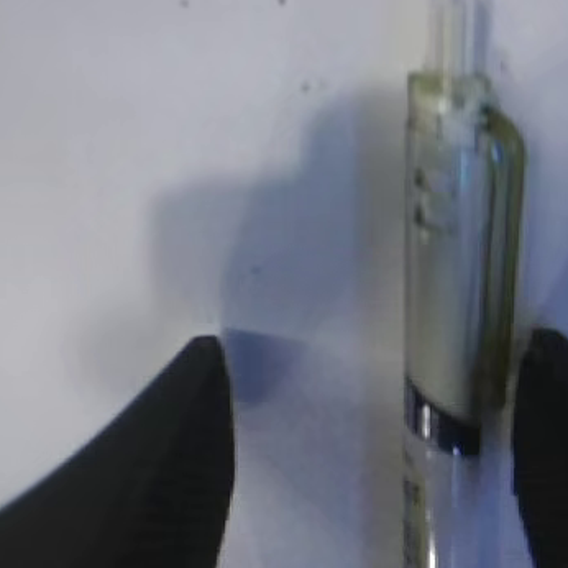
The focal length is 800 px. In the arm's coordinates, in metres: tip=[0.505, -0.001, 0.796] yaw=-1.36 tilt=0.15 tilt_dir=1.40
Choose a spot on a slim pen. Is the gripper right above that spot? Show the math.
Slim pen: at (458, 319)
Spot straight below the gripper: (369, 352)
Gap right in the image ≈ 0.013 m
Gap up in the image ≈ 0.012 m
Image right, in the arm's axes = (cos(yaw), sin(yaw)) = (cos(-1.36), sin(-1.36)) = (0.209, -0.978)
Image up, in the arm's axes = (-sin(yaw), cos(yaw)) = (0.978, 0.209)
Move = gap right · image right + gap up · image up = 0.013 · (0.209, -0.978) + 0.012 · (0.978, 0.209) = (0.014, -0.010) m
New position = tip + move = (0.505, -0.001) + (0.014, -0.010) = (0.519, -0.011) m
Length of the move = √(0.014² + (-0.010)²) = 0.017 m
Lined up (within 0.02 m)? 0.017 < 0.02, so yes
